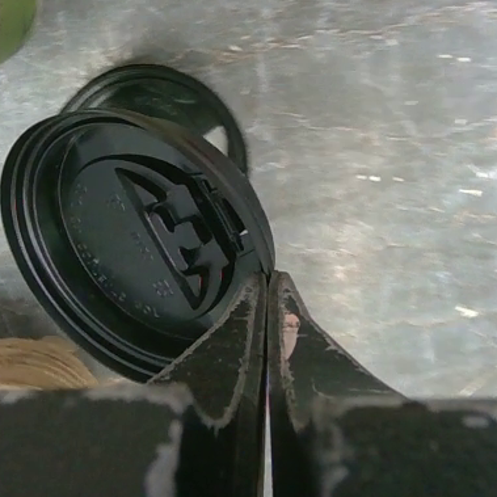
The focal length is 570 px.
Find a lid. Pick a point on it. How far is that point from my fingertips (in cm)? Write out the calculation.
Where the fingertips would meet: at (268, 282), depth ≈ 14.9 cm
Lid: at (152, 91), depth ≈ 27.3 cm
Ahead = object depth − fingertip depth = 27.3 − 14.9 = 12.4 cm
Right of the fingertips ≈ -5.7 cm
Down from the fingertips ≈ -7.7 cm
Total distance = √(ahead² + right² + down²) = √(12.4² + (-5.7)² + (-7.7)²) = 15.7 cm
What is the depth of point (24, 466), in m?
0.031
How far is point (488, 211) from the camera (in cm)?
32.9
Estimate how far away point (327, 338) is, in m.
0.096
